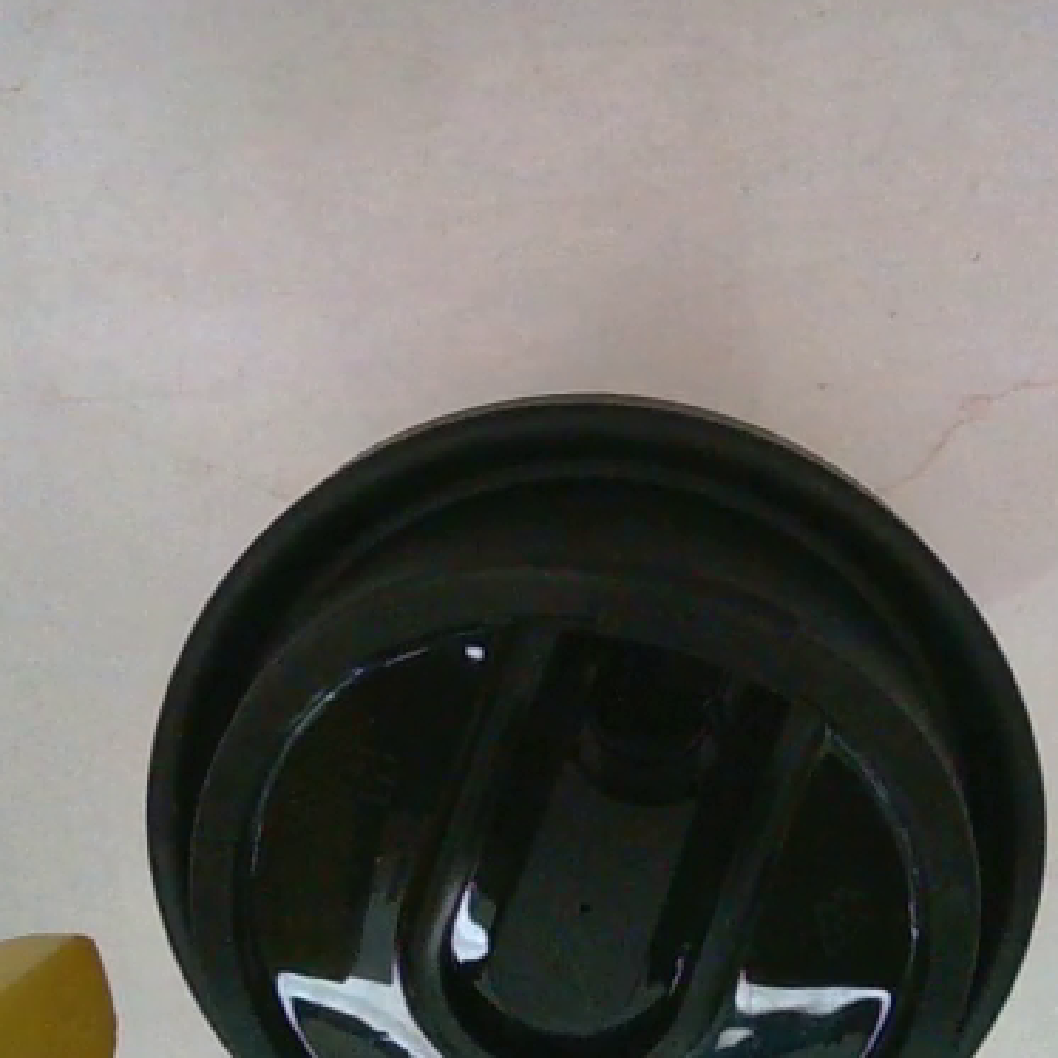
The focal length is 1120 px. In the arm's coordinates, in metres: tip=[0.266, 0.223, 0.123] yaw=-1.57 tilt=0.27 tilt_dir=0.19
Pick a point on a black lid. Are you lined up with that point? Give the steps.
Black lid: at (597, 795)
Going straight down, the gripper lands at: (614, 973)
Offset right in the image ≈ -0.001 m
Offset up in the image ≈ 0.017 m
Image right, in the arm's axes = (cos(yaw), sin(yaw)) = (cos(-1.57), sin(-1.57)) = (0.001, -1.000)
Image up, in the arm's axes = (-sin(yaw), cos(yaw)) = (1.000, 0.001)
Move = offset right × image right + offset up × image up = -0.001 × (0.001, -1.000) + 0.017 × (1.000, 0.001) = (0.017, 0.001) m
Goal = tip + move = (0.266, 0.223) + (0.017, 0.001) = (0.283, 0.224) m
Length of the move = √(0.017² + 0.001²) = 0.017 m
Lined up (within 0.02 m)? 0.017 < 0.02, so yes
